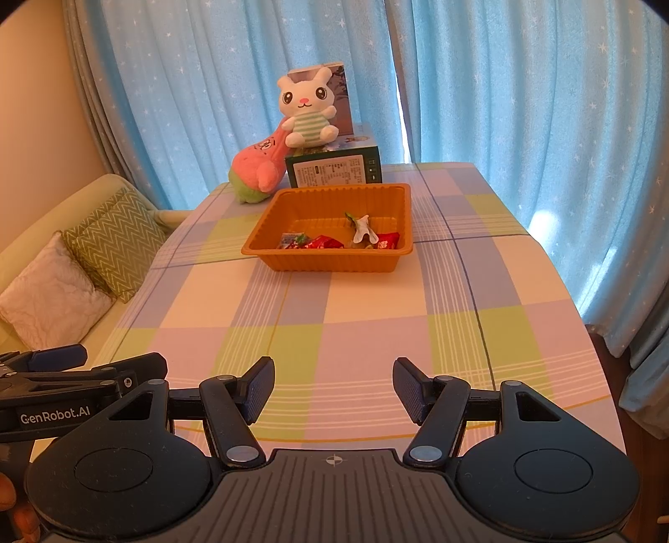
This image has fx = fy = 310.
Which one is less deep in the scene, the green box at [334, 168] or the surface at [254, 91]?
The green box at [334, 168]
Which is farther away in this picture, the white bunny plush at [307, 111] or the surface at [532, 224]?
The surface at [532, 224]
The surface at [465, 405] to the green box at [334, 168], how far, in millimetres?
651 millimetres
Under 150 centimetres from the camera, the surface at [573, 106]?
Yes
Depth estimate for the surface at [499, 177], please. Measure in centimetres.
85.8 centimetres
